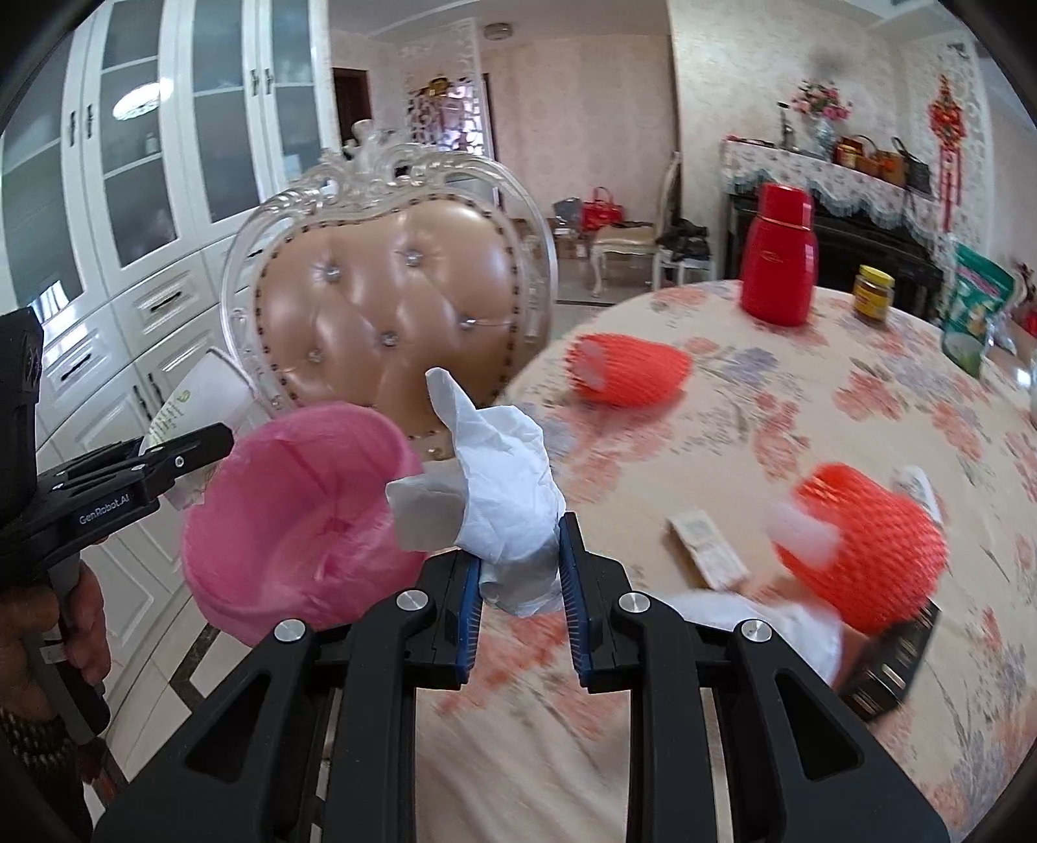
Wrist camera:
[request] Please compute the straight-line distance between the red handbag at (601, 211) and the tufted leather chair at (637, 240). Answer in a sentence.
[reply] The actual distance between the red handbag at (601, 211) and the tufted leather chair at (637, 240) is close to 115.6cm.
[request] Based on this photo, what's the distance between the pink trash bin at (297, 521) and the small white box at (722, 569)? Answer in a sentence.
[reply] The 3D distance between the pink trash bin at (297, 521) and the small white box at (722, 569) comes to 44.5cm.
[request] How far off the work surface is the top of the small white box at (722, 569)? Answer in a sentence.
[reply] The top of the small white box at (722, 569) is 1.7cm above the work surface.
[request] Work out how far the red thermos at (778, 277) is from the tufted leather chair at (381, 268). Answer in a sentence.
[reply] The red thermos at (778, 277) and the tufted leather chair at (381, 268) are 61.6cm apart.
